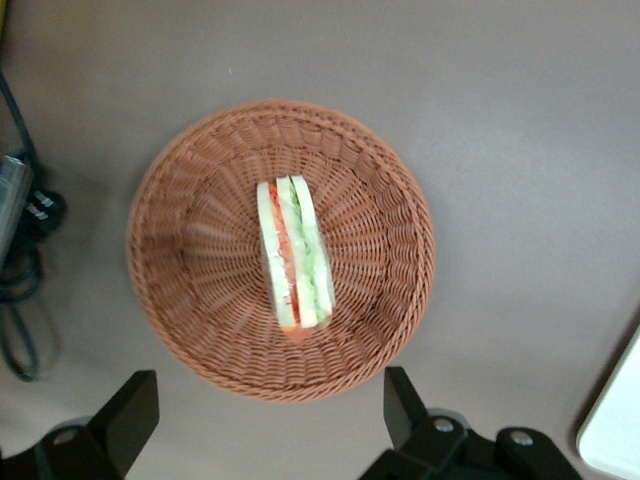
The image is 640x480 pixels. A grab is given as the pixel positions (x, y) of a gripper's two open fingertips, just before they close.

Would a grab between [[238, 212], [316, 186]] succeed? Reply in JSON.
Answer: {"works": false, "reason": "slips"}

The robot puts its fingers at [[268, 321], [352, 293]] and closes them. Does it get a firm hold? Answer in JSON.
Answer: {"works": true}

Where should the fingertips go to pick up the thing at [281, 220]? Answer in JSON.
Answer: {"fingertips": [[252, 283], [352, 256]]}

